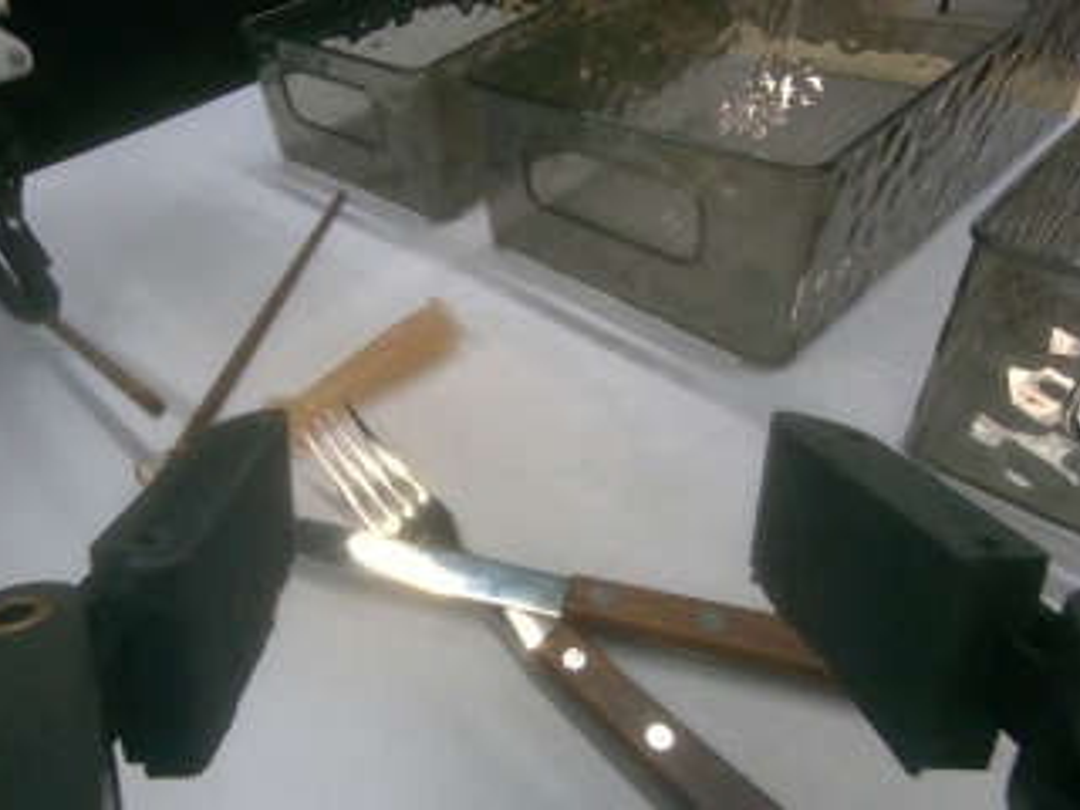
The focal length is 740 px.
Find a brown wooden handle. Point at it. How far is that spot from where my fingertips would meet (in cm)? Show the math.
Where the fingertips would meet: pixel (516, 448), depth ~ 11.2 cm
Brown wooden handle: pixel (690, 774), depth ~ 15.9 cm
Ahead = object depth - fingertip depth = 15.9 - 11.2 = 4.7 cm
Right of the fingertips ~ 4.2 cm
Down from the fingertips ~ 7.4 cm
Distance = sqrt(ahead**2 + right**2 + down**2) = sqrt(4.7**2 + 4.2**2 + 7.4**2) = 9.7 cm
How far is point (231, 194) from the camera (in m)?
0.423
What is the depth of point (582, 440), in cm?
24.8
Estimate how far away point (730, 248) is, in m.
0.238
